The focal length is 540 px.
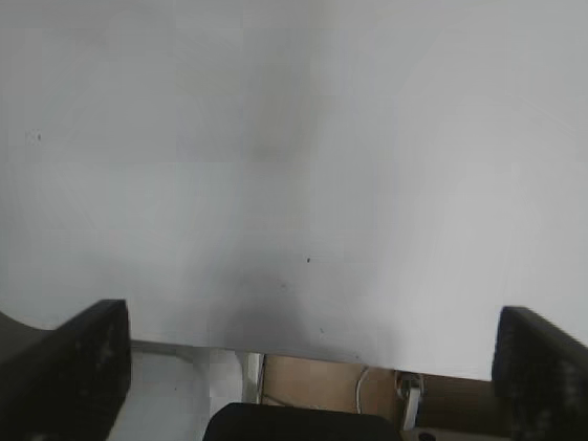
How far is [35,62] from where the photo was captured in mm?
241

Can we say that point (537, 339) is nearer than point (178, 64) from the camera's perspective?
Yes

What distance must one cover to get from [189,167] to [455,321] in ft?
0.473

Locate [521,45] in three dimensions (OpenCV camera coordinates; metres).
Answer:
(0.099, -0.076, 0.230)

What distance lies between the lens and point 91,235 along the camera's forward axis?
0.834 ft

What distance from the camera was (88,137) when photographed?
246mm

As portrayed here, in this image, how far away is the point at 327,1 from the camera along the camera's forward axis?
231 mm

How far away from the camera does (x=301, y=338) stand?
0.857 ft

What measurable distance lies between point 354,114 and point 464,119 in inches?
1.93

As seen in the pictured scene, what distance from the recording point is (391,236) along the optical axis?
249 millimetres

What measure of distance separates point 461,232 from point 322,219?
6.5cm

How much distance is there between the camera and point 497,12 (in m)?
0.228

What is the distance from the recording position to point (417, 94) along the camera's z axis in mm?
236

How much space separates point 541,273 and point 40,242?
23.2 cm

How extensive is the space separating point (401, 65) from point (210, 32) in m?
0.086

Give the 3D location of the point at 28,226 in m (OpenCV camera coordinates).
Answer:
(-0.121, 0.003, 0.254)

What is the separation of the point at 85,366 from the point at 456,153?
0.187 metres

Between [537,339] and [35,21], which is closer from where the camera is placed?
[537,339]

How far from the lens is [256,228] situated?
0.251 m

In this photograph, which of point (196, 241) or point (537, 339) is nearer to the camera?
point (537, 339)

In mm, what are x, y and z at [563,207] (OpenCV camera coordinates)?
(122, -6, 242)
